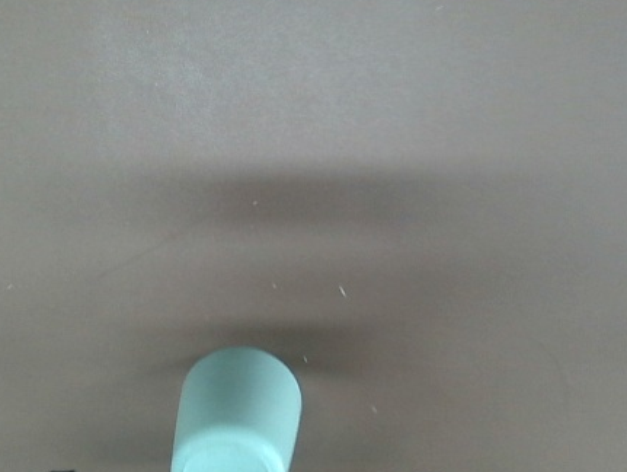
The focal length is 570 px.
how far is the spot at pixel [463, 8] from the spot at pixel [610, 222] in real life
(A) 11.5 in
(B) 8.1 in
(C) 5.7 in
(C) 5.7 in
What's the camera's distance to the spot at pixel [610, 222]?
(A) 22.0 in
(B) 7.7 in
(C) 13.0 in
(C) 13.0 in
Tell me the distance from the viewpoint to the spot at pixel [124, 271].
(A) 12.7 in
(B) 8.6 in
(A) 12.7 in
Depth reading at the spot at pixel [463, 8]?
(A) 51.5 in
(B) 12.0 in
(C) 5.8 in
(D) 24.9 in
(B) 12.0 in
